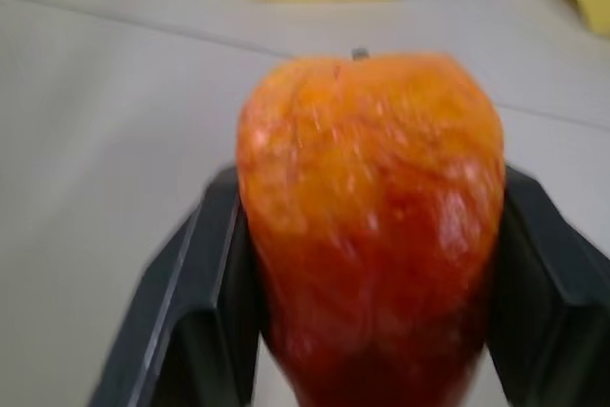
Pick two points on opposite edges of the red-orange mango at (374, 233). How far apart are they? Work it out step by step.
True size ~ 3.6 cm
Opposite edges: (250, 233), (498, 233)
Size in the image = 498 - 250 = 248 px
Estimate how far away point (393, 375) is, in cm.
6.3
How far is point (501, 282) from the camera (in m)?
0.065
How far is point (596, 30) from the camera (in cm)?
32.7
